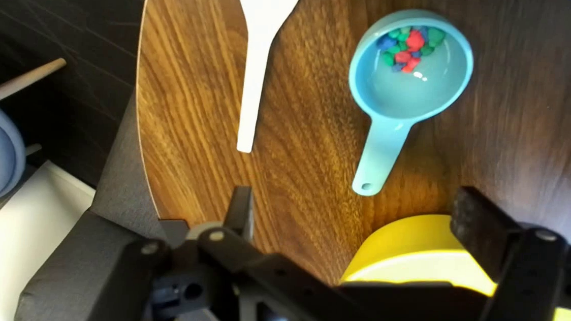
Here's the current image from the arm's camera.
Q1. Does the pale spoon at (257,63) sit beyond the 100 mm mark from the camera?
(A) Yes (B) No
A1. A

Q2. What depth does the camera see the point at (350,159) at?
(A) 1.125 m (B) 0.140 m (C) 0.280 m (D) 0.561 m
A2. C

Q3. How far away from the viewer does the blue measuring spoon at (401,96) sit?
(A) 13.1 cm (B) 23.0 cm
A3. B

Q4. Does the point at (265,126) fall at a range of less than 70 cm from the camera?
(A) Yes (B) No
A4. A

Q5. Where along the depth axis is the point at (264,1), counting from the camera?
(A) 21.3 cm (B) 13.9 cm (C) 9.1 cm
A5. A

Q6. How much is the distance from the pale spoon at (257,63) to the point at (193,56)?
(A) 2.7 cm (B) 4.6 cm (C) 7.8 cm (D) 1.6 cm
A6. B

